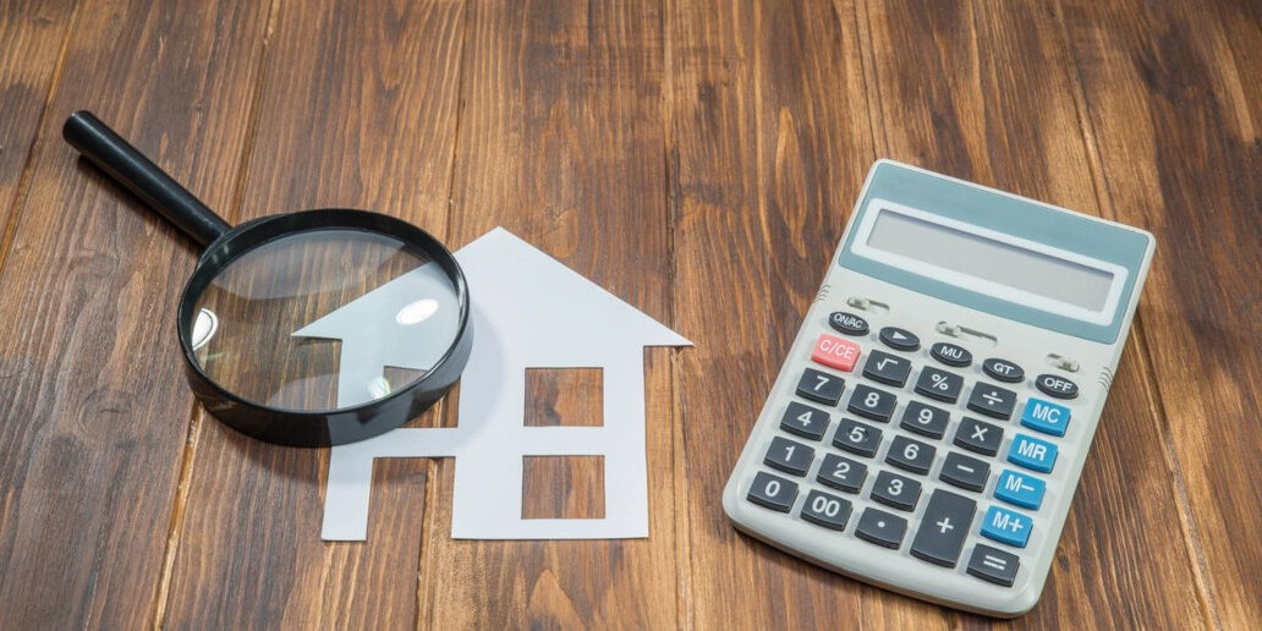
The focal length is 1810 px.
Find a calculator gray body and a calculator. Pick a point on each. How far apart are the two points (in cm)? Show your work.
Calculator gray body: pixel (932, 327), depth ≈ 59.2 cm
Calculator: pixel (943, 391), depth ≈ 57.5 cm
Difference across the image ≈ 2.0 cm
Depth difference = 59.2 - 57.5 = 1.7 cm
Total distance = √(difference across the image² + depth difference²) = √(2.0² + 1.7²) = 2.6 cm
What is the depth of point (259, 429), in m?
0.574
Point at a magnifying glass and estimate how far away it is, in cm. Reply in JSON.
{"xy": [305, 308], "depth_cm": 58.9}
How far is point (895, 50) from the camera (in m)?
0.690
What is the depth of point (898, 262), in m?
0.607
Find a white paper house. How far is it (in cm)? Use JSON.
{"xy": [495, 402], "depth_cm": 59.2}
